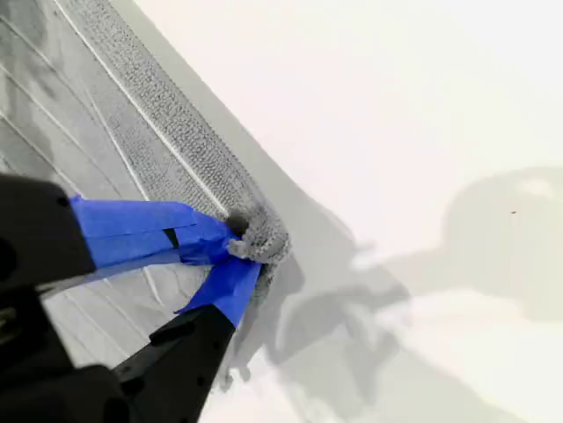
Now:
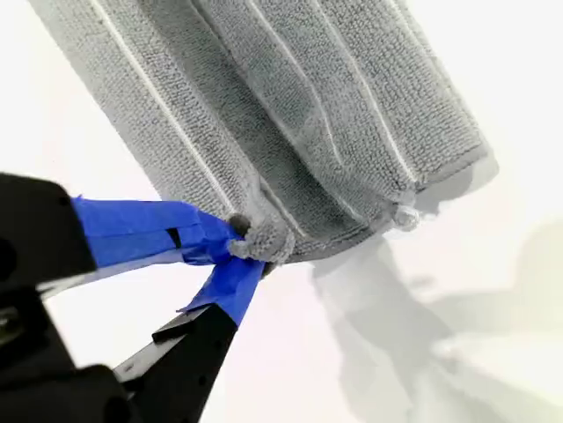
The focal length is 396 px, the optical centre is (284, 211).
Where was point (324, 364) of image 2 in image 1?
out of view
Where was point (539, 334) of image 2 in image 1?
out of view
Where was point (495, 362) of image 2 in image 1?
out of view
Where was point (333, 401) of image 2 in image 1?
out of view
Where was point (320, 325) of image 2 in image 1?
out of view
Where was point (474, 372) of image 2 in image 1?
out of view
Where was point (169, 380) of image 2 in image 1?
on the gripper
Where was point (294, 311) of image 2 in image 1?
out of view
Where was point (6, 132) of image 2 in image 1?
out of view
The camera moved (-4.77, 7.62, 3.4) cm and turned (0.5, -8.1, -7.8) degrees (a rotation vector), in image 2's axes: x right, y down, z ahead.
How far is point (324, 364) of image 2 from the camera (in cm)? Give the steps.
Match in image 1: out of view, so can't triangulate
Estimated depth: about 21.7 cm
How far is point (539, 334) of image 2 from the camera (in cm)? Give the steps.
Match in image 1: out of view, so can't triangulate
Estimated depth: about 16.3 cm
